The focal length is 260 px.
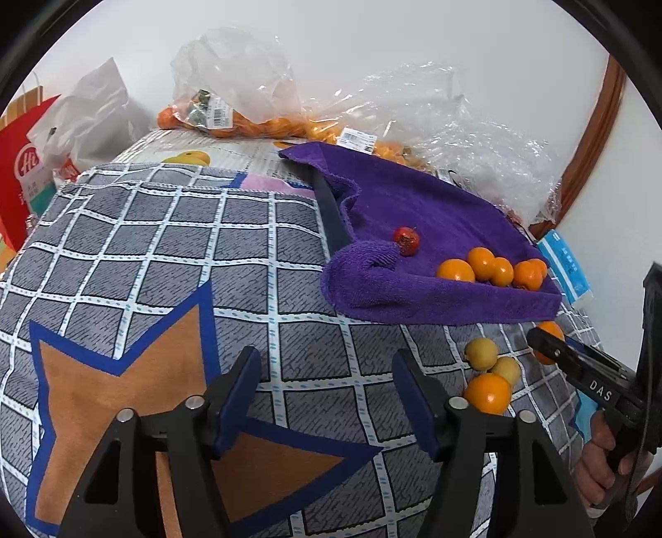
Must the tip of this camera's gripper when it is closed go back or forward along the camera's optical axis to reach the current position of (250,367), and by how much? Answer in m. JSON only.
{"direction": "back", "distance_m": 0.033}

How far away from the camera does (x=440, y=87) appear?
28.3 centimetres

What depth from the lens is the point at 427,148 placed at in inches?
14.14

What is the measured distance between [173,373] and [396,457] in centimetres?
11.3

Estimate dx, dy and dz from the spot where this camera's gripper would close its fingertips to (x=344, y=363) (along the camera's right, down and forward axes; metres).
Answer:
(0.010, 0.006, 0.001)

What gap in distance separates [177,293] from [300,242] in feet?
0.300

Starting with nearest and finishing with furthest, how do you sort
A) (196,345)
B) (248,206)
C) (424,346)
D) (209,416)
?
(209,416) < (196,345) < (424,346) < (248,206)

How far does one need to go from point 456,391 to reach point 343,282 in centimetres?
10.3

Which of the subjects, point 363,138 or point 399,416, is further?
point 363,138

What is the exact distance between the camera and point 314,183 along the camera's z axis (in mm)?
245

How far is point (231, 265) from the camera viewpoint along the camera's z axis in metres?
0.150

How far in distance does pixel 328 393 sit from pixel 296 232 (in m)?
0.116

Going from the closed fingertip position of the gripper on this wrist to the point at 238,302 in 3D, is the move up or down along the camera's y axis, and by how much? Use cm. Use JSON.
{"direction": "up", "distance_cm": 2.6}

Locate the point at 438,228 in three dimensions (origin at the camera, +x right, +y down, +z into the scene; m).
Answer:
(0.131, -0.069, 0.274)

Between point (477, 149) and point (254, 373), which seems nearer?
point (254, 373)

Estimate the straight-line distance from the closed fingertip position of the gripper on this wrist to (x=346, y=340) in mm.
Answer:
16

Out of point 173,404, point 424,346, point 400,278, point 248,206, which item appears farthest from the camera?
point 248,206

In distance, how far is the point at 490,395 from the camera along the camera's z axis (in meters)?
0.117

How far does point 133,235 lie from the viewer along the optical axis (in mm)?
140

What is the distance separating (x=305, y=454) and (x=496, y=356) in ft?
0.472

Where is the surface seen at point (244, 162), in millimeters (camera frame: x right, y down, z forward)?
(-91, -138, 247)

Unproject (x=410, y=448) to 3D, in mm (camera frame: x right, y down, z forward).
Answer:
(42, 82, 105)

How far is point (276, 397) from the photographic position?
109mm

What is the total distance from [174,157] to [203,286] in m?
0.183

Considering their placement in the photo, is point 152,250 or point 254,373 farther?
point 152,250

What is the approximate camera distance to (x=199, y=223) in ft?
0.549

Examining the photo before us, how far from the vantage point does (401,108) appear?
33.1cm
